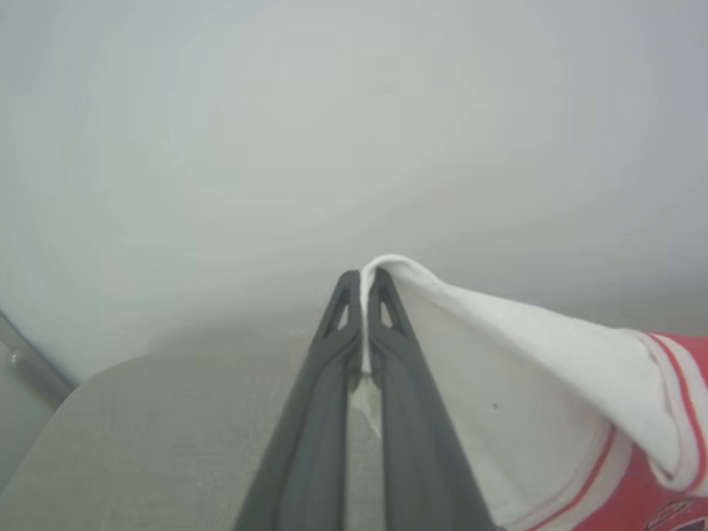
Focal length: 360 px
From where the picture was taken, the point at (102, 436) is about 0.365 metres away.
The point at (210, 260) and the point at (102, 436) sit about 0.278 metres from each other.
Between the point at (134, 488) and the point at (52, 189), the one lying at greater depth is the point at (52, 189).
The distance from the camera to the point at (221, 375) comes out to 0.413 metres.
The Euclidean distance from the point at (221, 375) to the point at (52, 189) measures 0.370 metres.
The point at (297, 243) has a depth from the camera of 0.557 metres.
